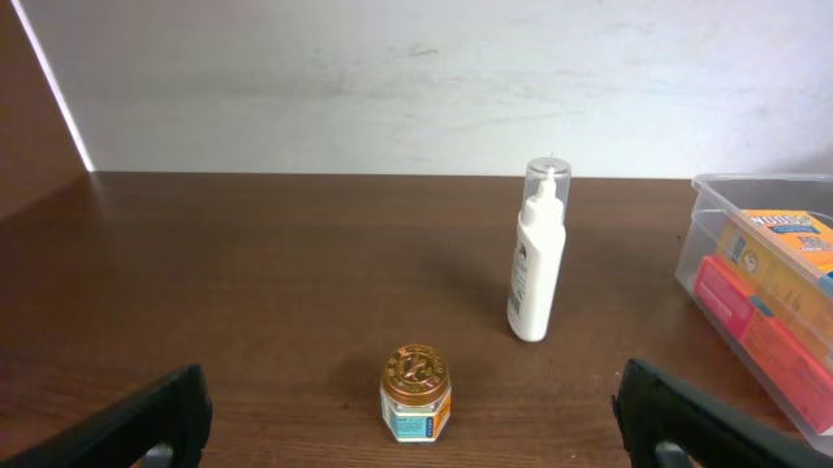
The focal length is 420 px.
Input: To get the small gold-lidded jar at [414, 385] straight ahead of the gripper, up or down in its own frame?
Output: down
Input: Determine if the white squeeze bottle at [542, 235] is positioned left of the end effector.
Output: no
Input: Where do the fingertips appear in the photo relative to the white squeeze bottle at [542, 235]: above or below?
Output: below
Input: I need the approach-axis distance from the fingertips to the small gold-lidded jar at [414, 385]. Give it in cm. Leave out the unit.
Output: 11.4
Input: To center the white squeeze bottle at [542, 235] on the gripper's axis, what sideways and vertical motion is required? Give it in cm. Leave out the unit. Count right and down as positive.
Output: [8.5, 5.8]
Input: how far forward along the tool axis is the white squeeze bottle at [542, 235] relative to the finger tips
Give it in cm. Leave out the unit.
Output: 19.5
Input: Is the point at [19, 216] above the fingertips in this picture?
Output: yes
